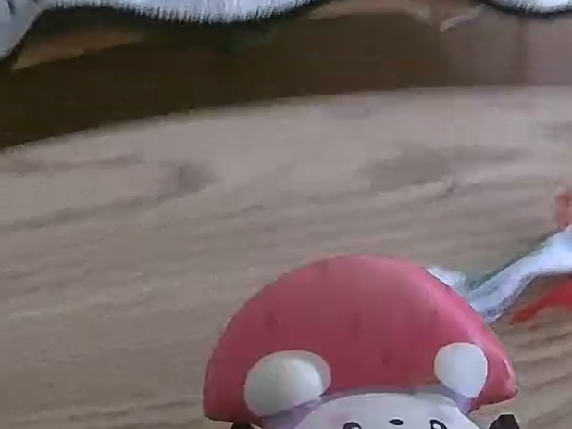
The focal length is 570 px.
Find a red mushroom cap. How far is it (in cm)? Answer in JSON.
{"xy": [353, 321], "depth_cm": 10.7}
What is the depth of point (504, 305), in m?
0.196
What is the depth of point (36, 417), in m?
0.160
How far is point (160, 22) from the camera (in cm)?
59.2
